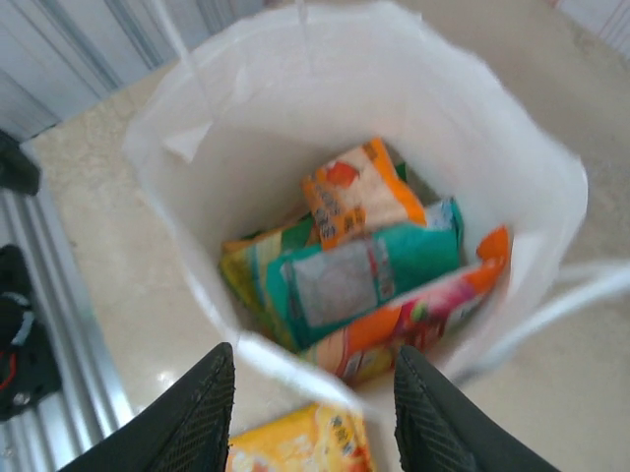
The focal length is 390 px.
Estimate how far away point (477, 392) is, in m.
0.362
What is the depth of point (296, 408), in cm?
37.6
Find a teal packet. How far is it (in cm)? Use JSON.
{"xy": [320, 290], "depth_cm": 27.5}
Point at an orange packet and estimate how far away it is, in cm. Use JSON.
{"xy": [359, 351], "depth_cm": 21.4}
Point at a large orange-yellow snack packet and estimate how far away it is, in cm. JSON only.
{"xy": [357, 197], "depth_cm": 29.3}
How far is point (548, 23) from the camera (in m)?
0.509
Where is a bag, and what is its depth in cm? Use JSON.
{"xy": [283, 90], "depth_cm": 26.6}
